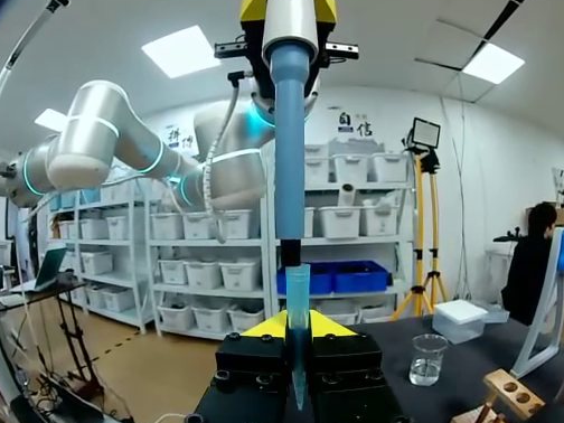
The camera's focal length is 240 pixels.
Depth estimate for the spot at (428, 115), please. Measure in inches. Looks like 86.0 inches.
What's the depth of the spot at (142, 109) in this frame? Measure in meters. Estimated at 2.511 meters.
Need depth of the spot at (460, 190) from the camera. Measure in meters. Looks like 2.060 meters.
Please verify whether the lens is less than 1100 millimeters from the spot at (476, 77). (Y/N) N
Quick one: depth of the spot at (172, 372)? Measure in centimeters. 132.9 centimeters.
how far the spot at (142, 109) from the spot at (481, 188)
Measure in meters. I get 4.330 meters.
